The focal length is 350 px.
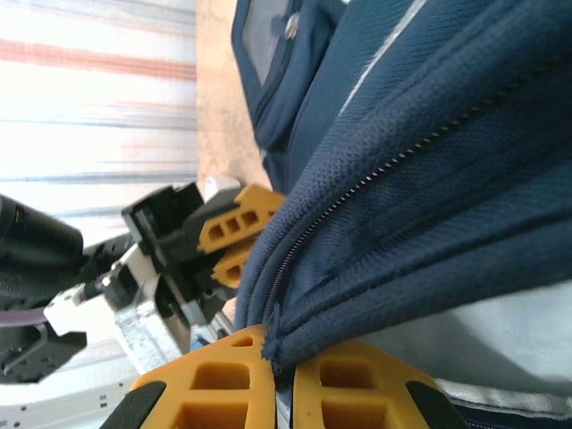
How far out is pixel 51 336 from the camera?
0.265 m

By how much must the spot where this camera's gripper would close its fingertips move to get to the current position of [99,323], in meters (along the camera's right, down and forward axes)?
(-0.094, 0.022, 0.083)

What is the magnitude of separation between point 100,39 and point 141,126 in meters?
0.170

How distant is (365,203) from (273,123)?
206 millimetres

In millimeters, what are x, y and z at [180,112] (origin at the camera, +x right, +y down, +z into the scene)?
(-223, -215, 753)

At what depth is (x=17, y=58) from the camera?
1.977 ft

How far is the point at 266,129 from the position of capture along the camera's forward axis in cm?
27.2

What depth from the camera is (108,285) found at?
0.172 metres

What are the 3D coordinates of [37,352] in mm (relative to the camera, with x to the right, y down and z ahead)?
(-189, 108, 269)

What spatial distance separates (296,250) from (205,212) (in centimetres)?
15.2

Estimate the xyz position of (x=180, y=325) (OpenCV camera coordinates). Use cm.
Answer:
(-6.1, 6.8, 20.9)

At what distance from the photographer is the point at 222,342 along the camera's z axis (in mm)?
78

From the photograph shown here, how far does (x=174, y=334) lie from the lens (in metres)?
0.187

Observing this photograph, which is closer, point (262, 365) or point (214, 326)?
point (262, 365)

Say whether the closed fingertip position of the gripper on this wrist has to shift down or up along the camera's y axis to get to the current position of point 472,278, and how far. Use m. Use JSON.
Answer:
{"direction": "up", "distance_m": 0.023}

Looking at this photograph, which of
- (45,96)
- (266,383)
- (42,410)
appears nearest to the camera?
(266,383)

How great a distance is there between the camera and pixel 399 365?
0.068 meters

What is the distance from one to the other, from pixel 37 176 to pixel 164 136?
9.74 inches

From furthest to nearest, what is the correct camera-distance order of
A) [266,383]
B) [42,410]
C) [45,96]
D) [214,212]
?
[45,96]
[42,410]
[214,212]
[266,383]

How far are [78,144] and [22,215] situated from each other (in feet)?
1.752

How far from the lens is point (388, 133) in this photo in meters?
0.063

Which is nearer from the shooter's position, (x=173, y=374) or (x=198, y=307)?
(x=173, y=374)

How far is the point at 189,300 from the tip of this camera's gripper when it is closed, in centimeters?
15.5

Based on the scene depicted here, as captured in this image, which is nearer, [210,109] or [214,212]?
[214,212]

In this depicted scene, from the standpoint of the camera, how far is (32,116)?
0.631 m

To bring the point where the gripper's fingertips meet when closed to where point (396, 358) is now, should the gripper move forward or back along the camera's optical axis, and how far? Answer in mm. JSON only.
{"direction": "back", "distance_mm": 23}

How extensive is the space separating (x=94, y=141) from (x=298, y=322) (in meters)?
0.741
